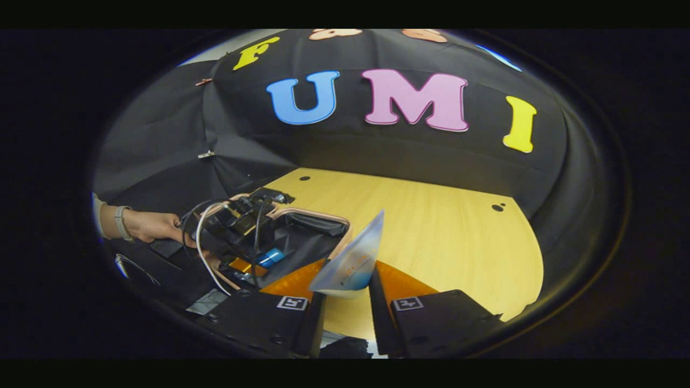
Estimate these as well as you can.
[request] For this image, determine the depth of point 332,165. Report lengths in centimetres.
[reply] 75.5
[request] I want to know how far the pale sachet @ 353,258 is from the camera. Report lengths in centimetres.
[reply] 11.7
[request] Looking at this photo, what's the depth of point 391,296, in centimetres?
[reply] 8.5
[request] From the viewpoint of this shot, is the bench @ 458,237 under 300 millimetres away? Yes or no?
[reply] no
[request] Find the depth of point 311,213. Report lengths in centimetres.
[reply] 43.2
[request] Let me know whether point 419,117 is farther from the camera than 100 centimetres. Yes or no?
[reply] no
